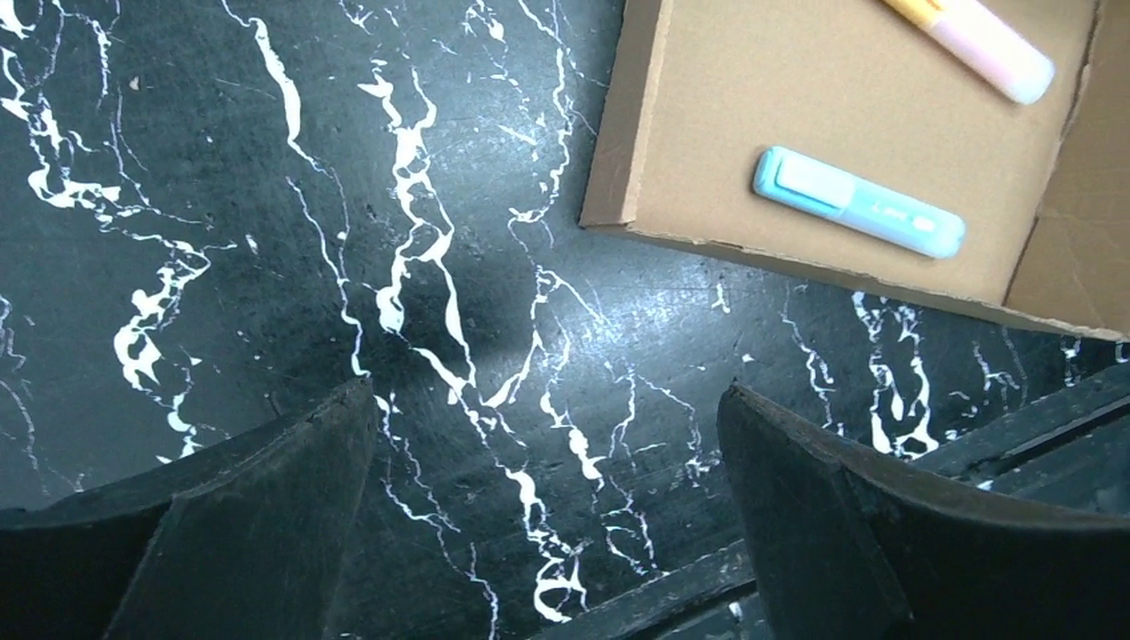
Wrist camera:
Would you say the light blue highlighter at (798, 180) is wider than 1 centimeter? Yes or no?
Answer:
Yes
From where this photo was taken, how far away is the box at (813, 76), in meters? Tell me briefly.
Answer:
The box at (813, 76) sits 0.280 meters from the camera.
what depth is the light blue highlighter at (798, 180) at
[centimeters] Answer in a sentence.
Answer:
From the viewpoint of this photo, the light blue highlighter at (798, 180) is 26.7 centimeters away.
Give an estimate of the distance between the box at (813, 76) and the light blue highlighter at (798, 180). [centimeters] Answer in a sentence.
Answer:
The segment joining the box at (813, 76) and the light blue highlighter at (798, 180) has a length of 5.8 centimeters.
